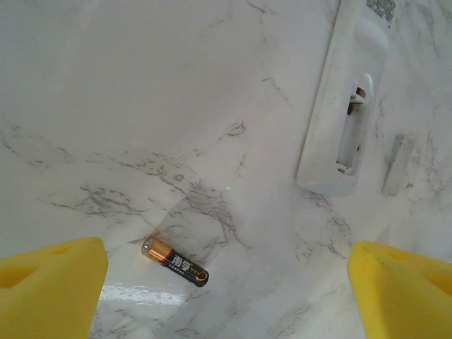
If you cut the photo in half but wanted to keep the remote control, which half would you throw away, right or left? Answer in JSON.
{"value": "left"}
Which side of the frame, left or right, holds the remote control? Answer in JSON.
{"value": "right"}
